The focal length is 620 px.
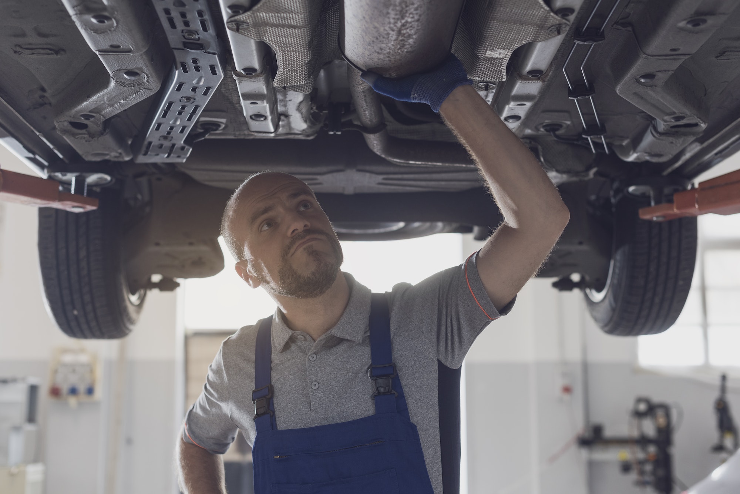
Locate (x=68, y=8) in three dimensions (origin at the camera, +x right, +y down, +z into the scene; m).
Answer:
(-0.44, -0.35, 0.90)

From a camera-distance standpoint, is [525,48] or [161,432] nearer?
[525,48]

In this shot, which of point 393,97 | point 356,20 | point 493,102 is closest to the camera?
point 356,20

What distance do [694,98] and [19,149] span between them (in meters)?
1.44

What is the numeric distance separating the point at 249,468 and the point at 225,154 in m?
3.85

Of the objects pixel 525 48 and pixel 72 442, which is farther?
pixel 72 442

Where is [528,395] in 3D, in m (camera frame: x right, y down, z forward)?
(1.34, 1.26, 5.22)

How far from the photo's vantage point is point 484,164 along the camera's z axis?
3.59 ft

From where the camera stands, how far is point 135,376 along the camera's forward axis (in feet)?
16.7

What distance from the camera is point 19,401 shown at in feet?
15.1

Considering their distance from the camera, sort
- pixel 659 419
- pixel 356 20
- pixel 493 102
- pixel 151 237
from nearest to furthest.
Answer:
pixel 356 20 < pixel 493 102 < pixel 151 237 < pixel 659 419

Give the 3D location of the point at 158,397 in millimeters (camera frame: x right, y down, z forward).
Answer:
(-1742, 1241, 5066)

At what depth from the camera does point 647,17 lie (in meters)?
0.98

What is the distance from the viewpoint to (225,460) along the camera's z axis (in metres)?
4.97

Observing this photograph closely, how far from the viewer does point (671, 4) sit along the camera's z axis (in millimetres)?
911

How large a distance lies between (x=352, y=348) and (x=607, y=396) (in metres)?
4.65

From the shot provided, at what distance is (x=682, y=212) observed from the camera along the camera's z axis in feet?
4.73

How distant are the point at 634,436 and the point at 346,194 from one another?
451 centimetres

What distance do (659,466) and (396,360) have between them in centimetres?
439

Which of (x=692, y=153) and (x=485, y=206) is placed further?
(x=485, y=206)

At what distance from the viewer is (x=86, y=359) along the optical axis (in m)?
5.08

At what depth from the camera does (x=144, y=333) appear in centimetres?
515

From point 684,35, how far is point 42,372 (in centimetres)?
547
